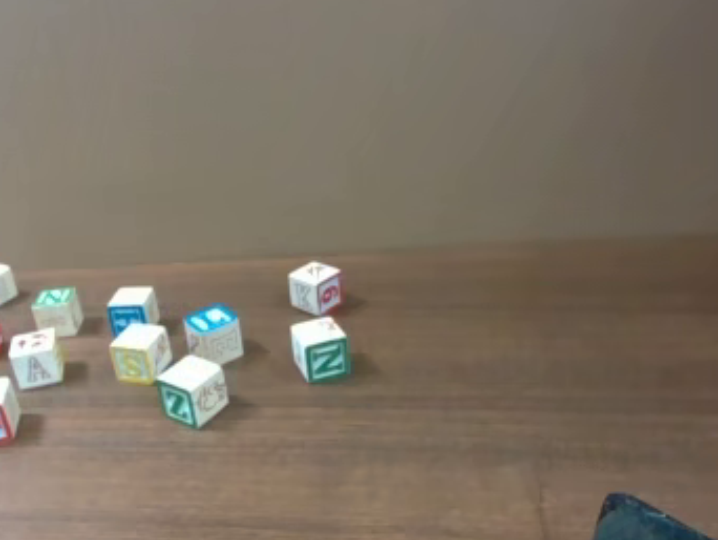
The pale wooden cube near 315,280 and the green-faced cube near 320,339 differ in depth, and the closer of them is the green-faced cube.
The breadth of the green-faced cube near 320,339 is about 4 centimetres.
